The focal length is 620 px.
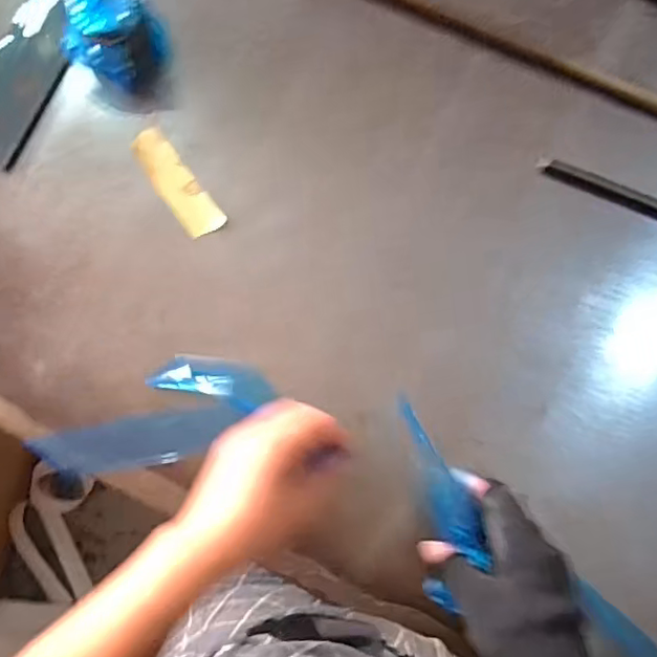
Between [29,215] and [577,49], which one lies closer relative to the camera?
[29,215]

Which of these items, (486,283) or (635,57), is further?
(635,57)

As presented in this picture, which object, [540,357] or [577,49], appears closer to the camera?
[540,357]

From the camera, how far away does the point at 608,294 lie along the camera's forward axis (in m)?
0.522

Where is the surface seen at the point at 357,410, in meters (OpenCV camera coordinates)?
(0.022, 0.066, 0.497)

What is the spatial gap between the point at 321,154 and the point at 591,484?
0.337m

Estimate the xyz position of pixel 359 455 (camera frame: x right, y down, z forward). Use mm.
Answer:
(24, 101, 490)

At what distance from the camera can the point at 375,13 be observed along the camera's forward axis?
21.48 inches

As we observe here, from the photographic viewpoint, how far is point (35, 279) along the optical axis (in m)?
0.504

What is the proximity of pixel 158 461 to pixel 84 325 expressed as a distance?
0.128 meters

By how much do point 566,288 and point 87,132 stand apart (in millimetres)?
418

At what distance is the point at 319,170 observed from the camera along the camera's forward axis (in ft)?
1.742

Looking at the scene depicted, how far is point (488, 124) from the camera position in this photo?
53.8 cm

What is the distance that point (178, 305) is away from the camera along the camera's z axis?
51.2 cm

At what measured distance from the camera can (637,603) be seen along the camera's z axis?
0.479 metres

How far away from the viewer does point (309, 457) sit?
39.5 centimetres

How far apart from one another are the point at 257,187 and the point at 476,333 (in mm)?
215

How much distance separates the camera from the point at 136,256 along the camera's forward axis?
1.692 feet

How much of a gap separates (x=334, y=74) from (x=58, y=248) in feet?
0.883

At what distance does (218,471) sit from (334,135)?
0.959 feet

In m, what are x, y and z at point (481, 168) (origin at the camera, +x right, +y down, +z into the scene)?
(0.119, -0.126, 0.533)
